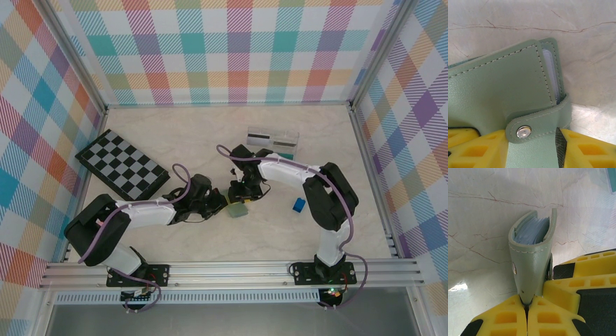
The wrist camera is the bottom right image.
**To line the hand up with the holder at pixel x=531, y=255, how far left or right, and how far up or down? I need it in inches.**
Getting the TCP in line with the holder at pixel x=531, y=255 takes 0.1 inches to the right and 1.5 inches up.

